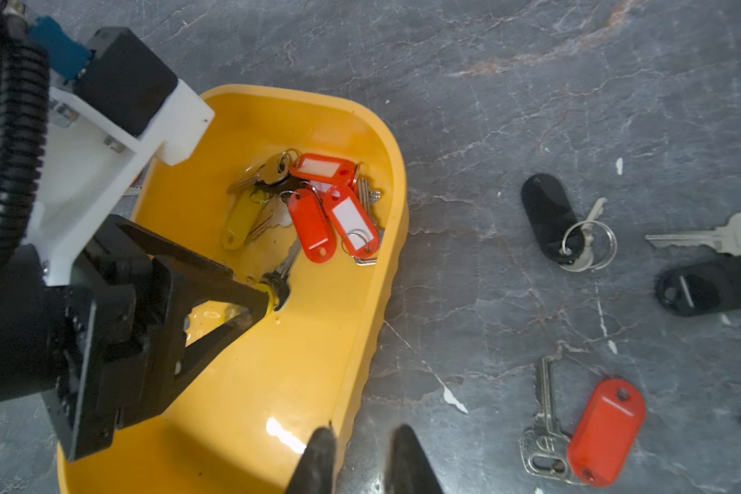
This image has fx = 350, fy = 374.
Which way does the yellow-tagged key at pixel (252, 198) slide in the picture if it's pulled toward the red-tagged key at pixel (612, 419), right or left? Right.
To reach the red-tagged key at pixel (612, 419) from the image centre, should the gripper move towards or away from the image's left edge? Away from.
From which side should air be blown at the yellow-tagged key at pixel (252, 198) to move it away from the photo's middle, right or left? Right.
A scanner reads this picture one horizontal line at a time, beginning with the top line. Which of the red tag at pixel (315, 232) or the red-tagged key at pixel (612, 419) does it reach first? The red tag.
